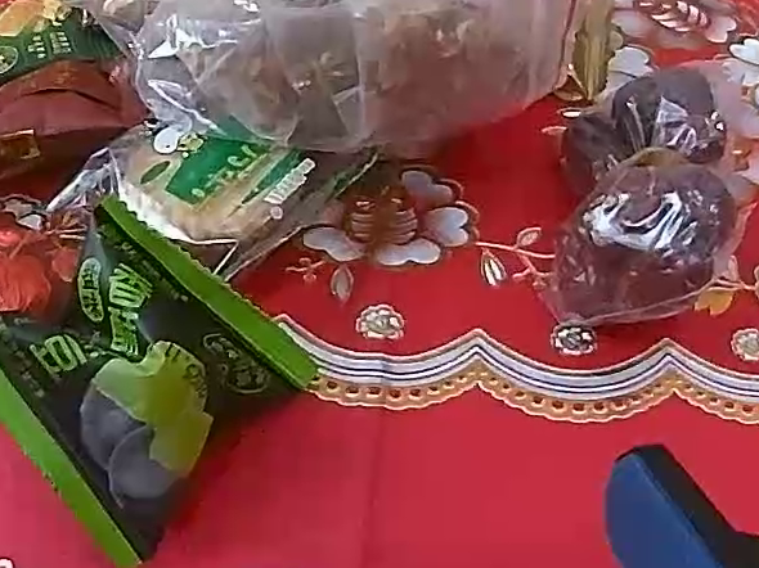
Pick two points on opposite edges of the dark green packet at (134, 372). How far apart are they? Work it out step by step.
Actual size ≈ 5.6 cm
Opposite edges: (30, 457), (233, 292)
Apparent size = √((233 − 30)² + (457 − 292)²) = 262 px
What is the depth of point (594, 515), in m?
0.155
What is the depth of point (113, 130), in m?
0.222
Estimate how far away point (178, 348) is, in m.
0.153
